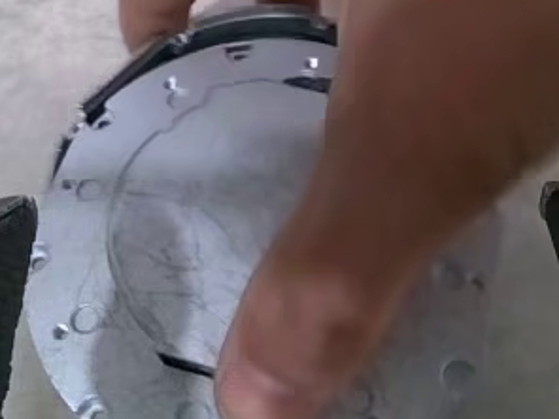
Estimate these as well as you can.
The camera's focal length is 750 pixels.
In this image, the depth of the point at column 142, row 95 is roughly 13.8 centimeters.
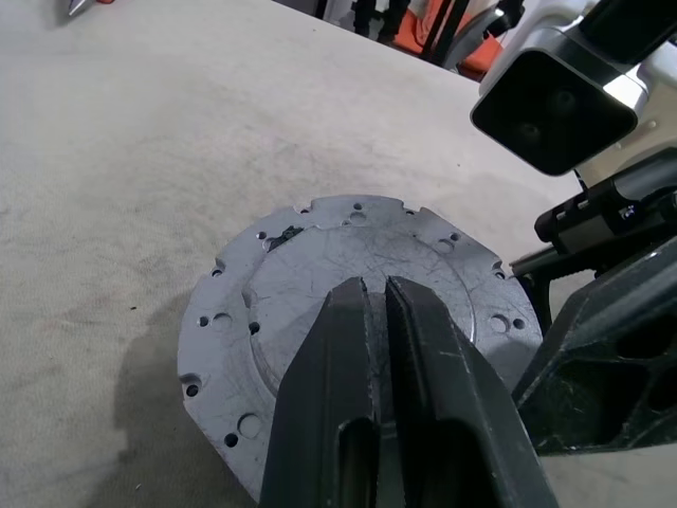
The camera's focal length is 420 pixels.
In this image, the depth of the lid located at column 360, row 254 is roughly 12.3 centimeters.
